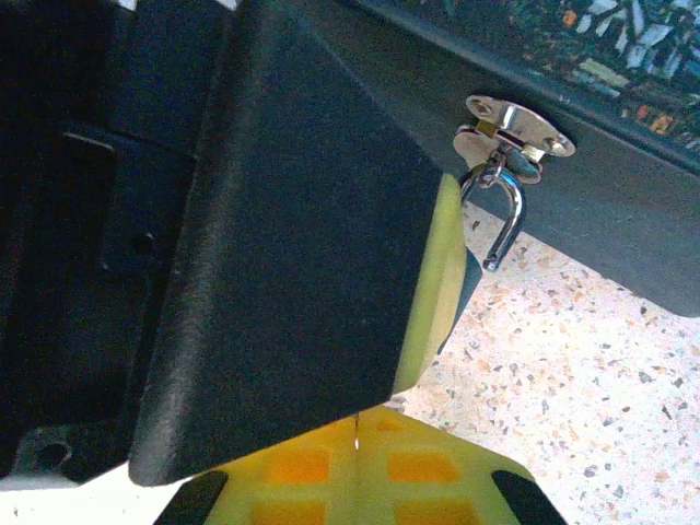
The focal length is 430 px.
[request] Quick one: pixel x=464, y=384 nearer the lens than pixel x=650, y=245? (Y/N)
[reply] N
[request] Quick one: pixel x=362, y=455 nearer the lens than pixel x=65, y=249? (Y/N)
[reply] N
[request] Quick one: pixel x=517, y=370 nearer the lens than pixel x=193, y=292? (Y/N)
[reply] N
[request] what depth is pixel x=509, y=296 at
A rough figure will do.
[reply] 6 in
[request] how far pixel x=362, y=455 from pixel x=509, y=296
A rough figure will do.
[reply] 4 in
